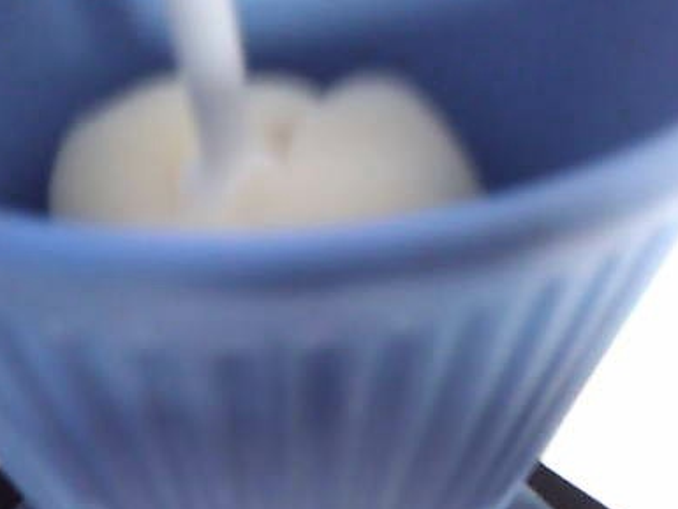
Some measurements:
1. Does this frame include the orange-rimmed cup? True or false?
false
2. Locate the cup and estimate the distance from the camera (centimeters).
[282, 398], 5.8 centimeters
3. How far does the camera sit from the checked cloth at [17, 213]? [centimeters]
This image doesn't seem to have a checked cloth in it.
